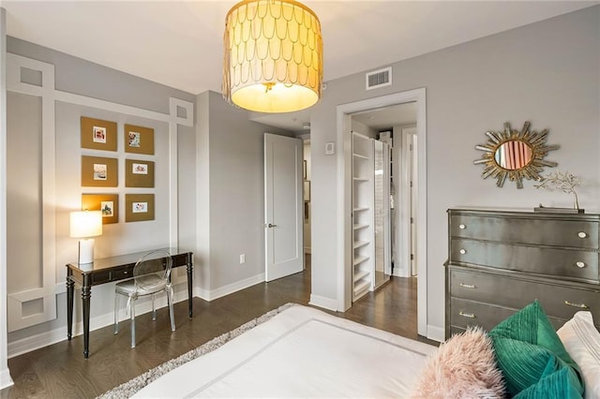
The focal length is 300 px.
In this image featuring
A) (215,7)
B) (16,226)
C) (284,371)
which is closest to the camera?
(284,371)

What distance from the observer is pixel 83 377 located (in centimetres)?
224

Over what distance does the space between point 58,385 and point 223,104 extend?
3286mm

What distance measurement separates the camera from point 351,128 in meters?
3.58

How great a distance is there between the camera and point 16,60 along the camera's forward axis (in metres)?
2.53

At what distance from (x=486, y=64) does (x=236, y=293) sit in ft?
12.4

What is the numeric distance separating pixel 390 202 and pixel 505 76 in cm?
269

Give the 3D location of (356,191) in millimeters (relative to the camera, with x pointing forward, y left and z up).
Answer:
(4344, -825, 116)

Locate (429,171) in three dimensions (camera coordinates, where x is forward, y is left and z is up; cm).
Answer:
(280, -122, 26)

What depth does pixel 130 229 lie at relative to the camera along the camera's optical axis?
10.8ft

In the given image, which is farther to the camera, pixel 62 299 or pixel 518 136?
pixel 62 299

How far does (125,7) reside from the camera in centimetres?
211

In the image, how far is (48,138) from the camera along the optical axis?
8.83ft

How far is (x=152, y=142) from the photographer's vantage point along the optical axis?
3.46 m

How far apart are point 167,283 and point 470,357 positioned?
9.25 ft

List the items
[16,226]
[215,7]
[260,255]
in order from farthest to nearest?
[260,255], [16,226], [215,7]

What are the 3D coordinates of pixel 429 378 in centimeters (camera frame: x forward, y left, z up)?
(89, -39, -54)

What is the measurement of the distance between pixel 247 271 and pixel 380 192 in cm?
233

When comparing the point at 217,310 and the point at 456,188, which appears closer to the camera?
the point at 456,188

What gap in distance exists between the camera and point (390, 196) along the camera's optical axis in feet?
16.1

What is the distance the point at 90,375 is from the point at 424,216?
306cm

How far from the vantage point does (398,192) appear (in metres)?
4.91

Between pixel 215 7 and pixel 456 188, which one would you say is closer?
pixel 215 7
